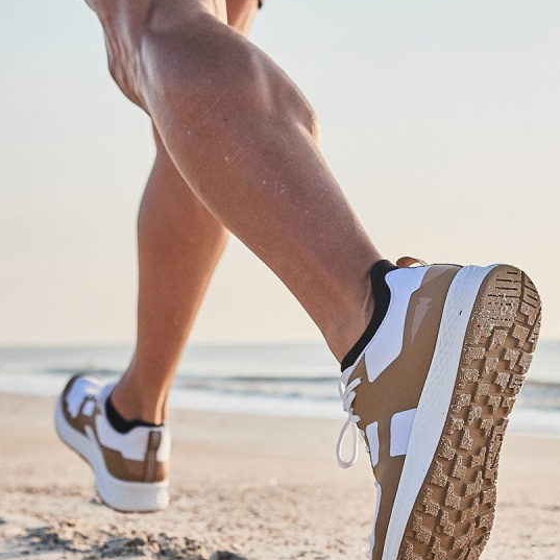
Camera-to-shoe upper at (392, 387) range?
Roughly 1.08m from the viewpoint.

What is the true 3D distance from the shoe upper at (392, 387) to the shoe outsole at (468, 449)?
Estimated: 0.08m.

Measure the black sock at (378, 309) to the white shoelace at (350, 419), straight line.
It comes to 0.12m.

